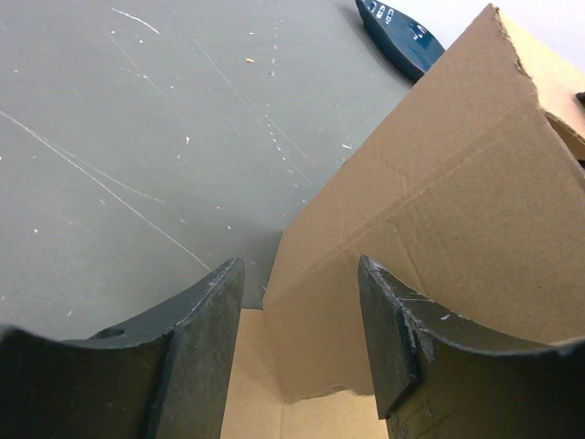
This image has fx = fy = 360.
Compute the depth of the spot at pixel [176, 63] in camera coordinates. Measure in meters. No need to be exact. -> 0.30 meters.
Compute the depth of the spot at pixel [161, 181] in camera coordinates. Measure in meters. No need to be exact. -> 0.24 meters.
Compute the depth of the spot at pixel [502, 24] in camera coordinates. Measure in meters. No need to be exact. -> 0.12 meters.
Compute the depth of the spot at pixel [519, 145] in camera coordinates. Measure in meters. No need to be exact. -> 0.10 meters.
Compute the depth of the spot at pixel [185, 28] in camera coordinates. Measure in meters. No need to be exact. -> 0.33 meters.
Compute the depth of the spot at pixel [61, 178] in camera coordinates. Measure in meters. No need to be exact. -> 0.21 meters.
